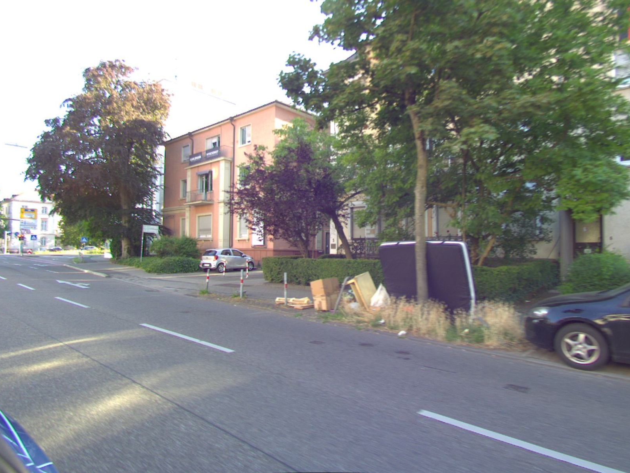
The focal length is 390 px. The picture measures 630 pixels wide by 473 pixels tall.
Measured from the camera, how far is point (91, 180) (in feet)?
96.0

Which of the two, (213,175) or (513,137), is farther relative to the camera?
(213,175)

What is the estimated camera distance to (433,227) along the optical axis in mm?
17871

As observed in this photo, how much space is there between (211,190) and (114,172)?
745 cm

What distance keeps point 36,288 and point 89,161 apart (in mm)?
20294

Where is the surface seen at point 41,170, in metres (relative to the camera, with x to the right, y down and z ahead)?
(-19.75, -4.66, 28.86)

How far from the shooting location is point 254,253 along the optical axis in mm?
28445

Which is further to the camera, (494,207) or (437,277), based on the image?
(494,207)

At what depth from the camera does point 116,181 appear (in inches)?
1251

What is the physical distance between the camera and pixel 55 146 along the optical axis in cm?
2923

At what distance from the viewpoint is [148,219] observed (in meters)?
35.3

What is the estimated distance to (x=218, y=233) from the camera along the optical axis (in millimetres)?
30516

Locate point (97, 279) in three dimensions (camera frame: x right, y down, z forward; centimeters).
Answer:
(-1209, 231, 2220)

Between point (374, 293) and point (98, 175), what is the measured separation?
2712 cm

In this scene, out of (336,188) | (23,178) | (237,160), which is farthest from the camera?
(23,178)

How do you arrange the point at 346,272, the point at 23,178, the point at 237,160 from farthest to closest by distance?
the point at 23,178 > the point at 237,160 > the point at 346,272

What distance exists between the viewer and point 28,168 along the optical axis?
1298 inches

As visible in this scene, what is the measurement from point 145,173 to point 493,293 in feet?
114

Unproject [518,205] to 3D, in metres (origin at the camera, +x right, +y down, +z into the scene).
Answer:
(4.95, -0.73, 9.44)

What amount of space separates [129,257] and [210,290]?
24.0m

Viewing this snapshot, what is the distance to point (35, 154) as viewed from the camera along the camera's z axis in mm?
30554

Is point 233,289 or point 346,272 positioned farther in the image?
point 233,289

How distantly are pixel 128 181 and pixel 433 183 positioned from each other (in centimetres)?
2768
